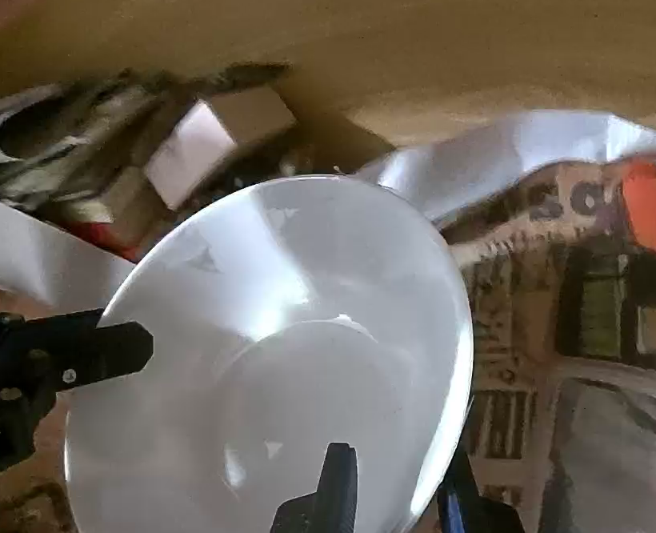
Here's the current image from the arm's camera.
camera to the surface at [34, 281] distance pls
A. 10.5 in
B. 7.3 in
A. 10.5 in
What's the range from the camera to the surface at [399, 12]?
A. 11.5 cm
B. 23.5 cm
B. 23.5 cm
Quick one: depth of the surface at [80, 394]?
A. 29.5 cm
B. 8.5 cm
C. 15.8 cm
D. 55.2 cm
C. 15.8 cm
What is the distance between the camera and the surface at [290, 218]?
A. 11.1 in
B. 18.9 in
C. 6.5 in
C. 6.5 in
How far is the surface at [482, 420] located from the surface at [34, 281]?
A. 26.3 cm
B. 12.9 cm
A. 26.3 cm
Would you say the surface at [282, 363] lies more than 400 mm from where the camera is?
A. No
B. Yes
A. No
